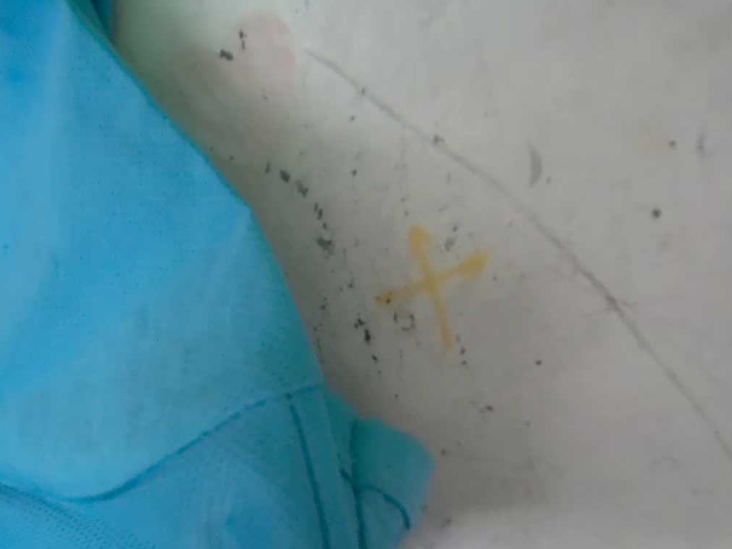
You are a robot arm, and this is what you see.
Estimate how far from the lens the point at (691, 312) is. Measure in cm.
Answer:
10.3 cm.
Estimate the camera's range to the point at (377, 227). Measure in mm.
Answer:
117 mm.
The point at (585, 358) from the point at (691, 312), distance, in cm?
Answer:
2.2 cm.
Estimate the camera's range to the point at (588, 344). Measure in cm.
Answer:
10.7 cm.
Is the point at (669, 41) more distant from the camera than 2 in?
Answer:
Yes.
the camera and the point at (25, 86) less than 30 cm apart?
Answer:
Yes.
